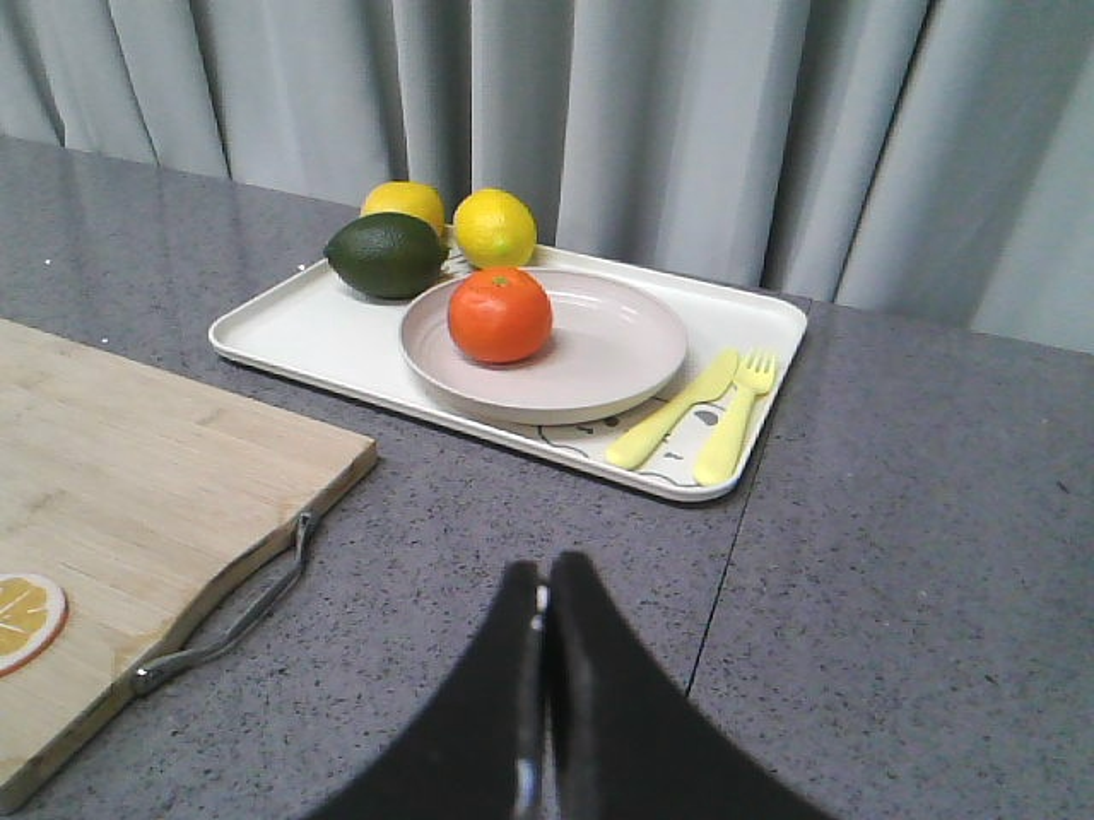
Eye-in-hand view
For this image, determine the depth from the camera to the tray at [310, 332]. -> 60.8 cm.
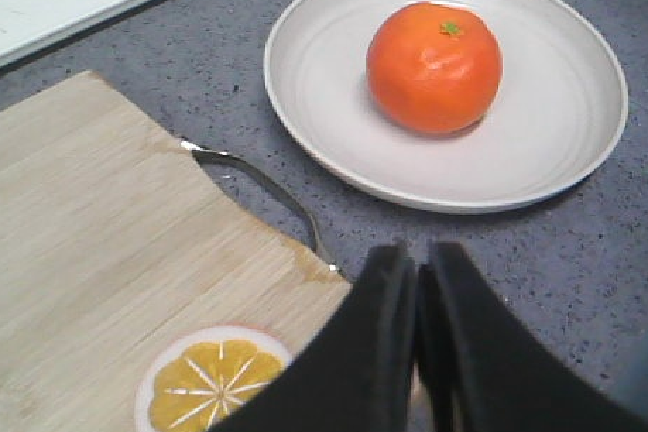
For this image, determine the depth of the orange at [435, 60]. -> 34.5 cm.
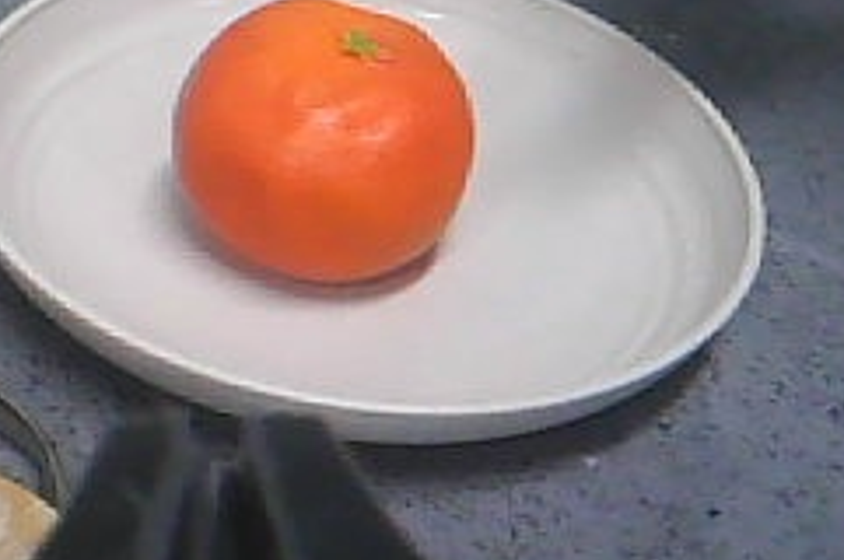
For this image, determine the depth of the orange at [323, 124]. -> 38.6 cm.
